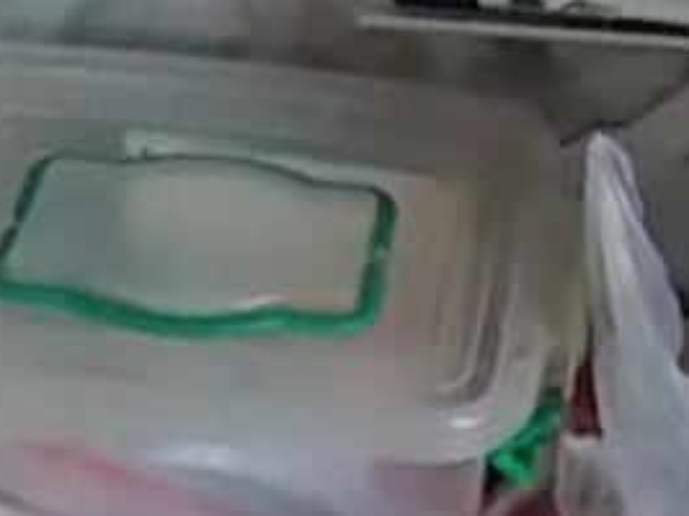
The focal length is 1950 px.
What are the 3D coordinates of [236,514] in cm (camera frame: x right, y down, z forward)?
(-4.1, 9.9, 76.0)

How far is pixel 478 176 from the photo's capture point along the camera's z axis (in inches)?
31.77

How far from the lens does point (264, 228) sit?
2.582 feet

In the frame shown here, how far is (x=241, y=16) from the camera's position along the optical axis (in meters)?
0.861

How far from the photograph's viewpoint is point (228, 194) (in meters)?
0.787

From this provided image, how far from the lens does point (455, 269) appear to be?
2.610 ft

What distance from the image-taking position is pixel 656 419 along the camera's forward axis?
0.654 m

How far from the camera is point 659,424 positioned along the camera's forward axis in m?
0.653

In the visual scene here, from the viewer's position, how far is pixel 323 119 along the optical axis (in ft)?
2.706

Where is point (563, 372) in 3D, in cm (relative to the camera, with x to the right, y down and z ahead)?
(8.2, 4.3, 72.2)

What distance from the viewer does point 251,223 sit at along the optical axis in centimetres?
78.7
